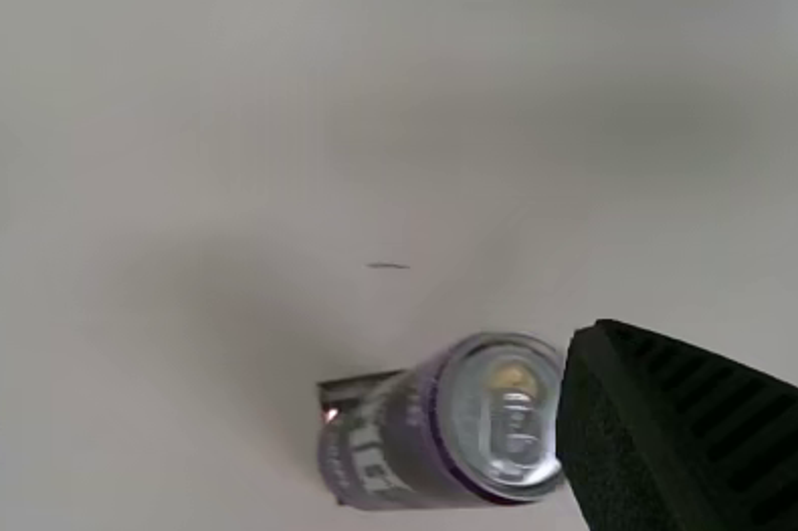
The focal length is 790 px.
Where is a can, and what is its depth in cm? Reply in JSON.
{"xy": [447, 433], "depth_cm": 24.7}
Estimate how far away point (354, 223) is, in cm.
42.6
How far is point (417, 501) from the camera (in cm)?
29.4
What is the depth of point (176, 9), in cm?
43.4
